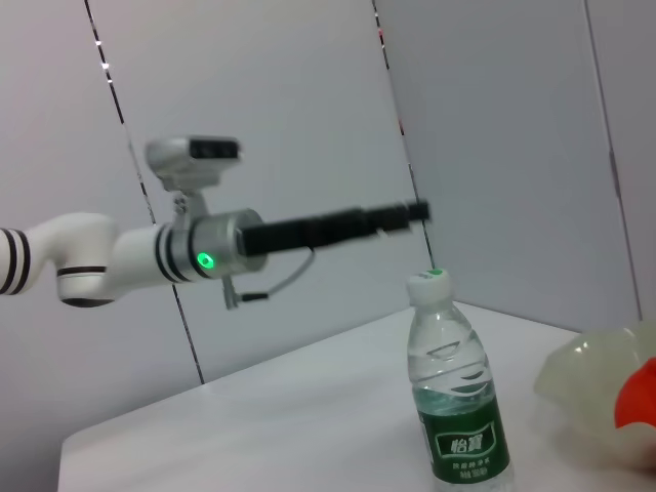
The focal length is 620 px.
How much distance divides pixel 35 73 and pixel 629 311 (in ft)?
2.508

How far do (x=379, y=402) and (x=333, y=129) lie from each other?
43.3cm

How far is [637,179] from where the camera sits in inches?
23.71

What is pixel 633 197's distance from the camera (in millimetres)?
612

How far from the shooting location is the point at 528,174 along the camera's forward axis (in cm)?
74.2

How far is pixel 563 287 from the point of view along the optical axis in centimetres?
74.6

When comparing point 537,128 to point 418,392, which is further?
point 537,128

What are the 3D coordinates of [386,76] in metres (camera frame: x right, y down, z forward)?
(0.080, -0.264, 0.958)

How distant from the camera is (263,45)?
89.2cm

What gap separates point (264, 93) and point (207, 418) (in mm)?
456

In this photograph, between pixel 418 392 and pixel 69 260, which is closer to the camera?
pixel 418 392

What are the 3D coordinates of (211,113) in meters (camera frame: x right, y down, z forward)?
(-0.174, -0.190, 0.878)

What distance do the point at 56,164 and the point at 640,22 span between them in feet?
2.273

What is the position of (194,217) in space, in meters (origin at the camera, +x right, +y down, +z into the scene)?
(-0.127, -0.027, 0.560)

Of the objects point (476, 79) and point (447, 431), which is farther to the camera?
point (476, 79)

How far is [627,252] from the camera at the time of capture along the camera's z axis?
2.099ft

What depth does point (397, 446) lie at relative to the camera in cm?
58.3

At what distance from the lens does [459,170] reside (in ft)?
2.844

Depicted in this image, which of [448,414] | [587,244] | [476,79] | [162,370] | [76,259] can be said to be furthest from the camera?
[162,370]

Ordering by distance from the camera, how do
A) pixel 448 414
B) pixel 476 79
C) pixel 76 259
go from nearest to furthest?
pixel 448 414 < pixel 76 259 < pixel 476 79

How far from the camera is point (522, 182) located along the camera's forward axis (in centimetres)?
75.6

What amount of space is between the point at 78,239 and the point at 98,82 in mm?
333

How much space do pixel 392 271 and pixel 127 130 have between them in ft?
1.461
